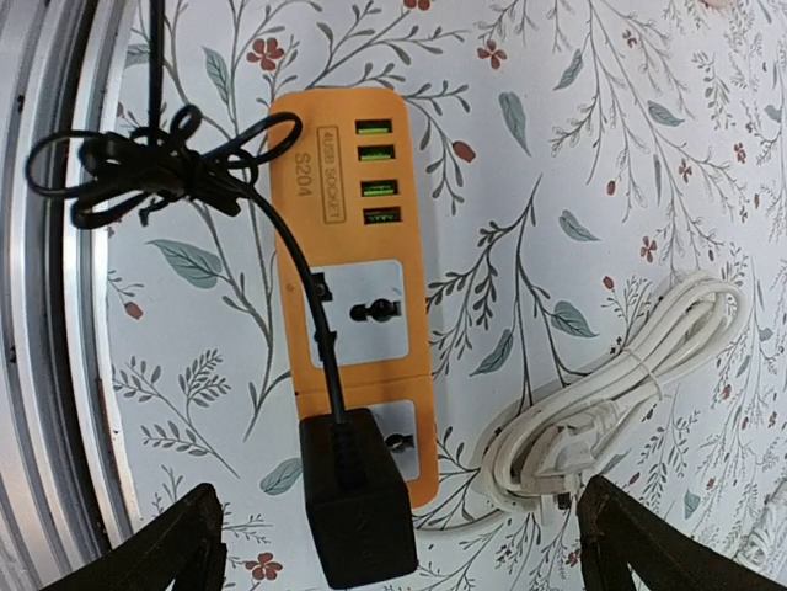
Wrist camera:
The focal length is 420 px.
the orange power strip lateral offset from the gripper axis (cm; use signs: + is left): 1.8
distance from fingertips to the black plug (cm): 1.3
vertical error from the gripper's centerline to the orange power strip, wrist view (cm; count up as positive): 6.2
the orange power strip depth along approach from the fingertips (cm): 7.5
